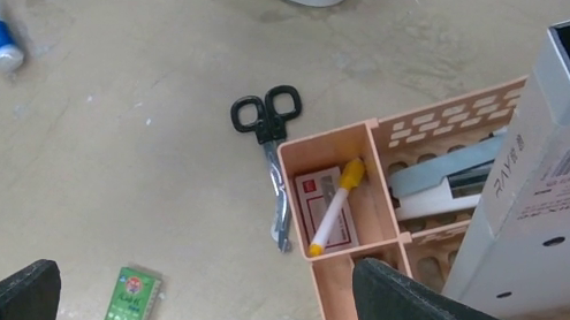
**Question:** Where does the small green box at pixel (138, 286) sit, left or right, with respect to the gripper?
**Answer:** left

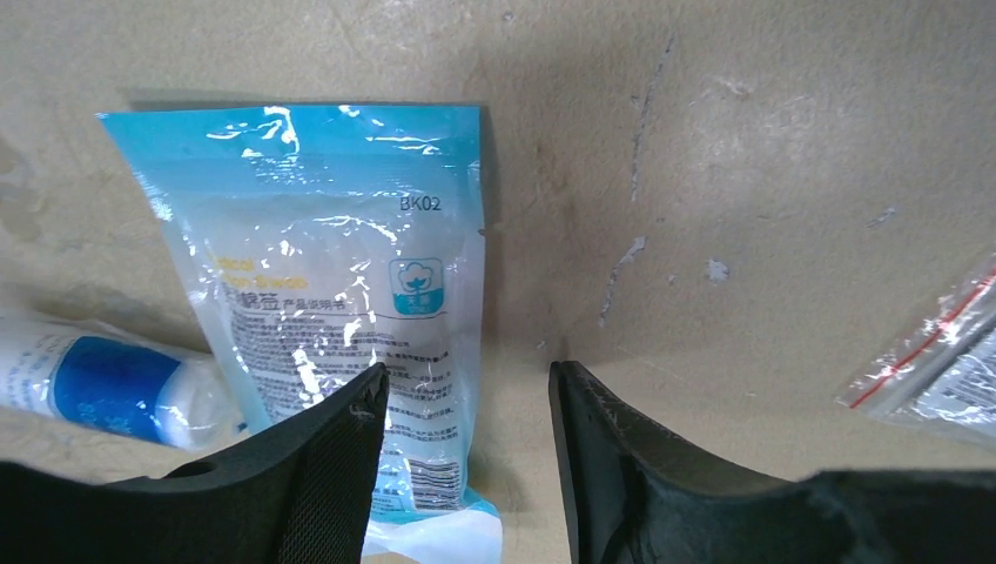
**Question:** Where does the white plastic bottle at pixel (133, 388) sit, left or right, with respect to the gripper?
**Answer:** left

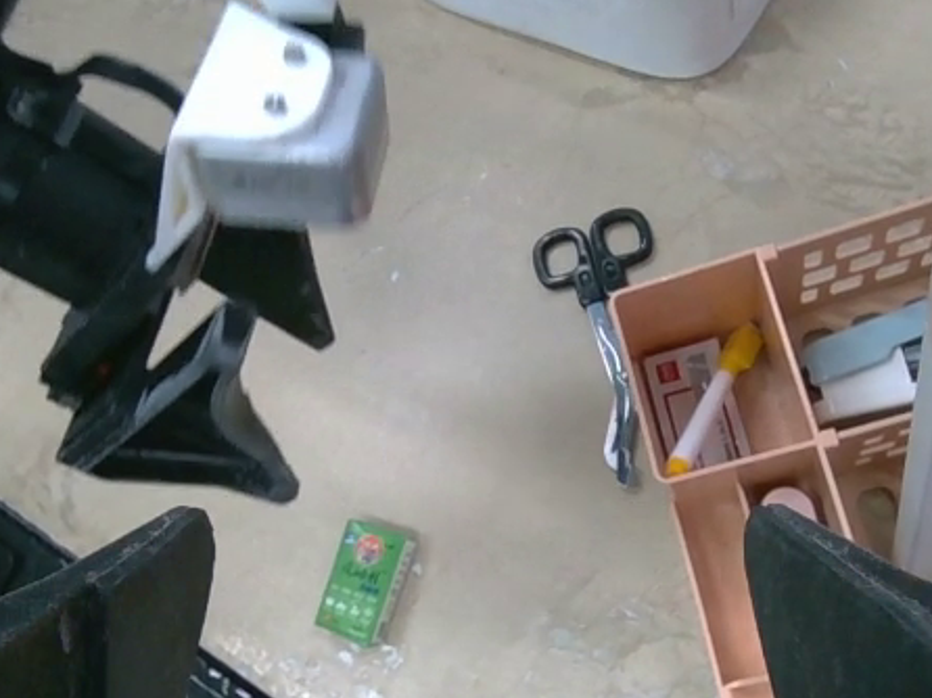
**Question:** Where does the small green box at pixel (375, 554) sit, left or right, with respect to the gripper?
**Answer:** left

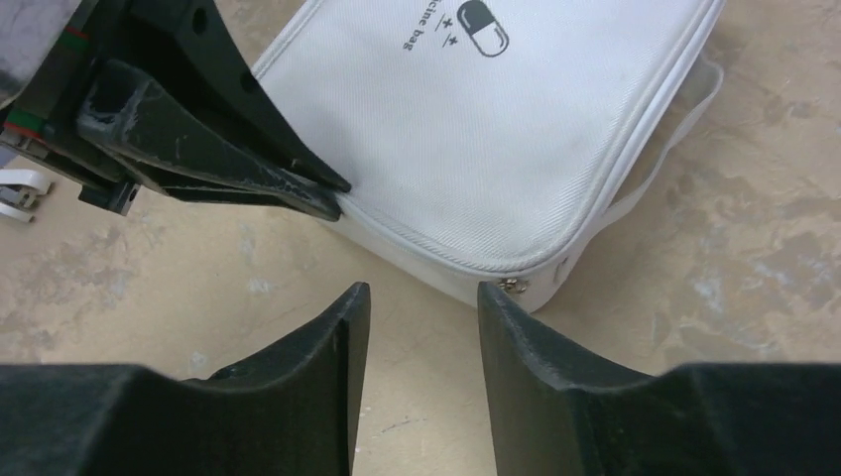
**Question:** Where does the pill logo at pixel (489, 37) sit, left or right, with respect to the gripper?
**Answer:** right

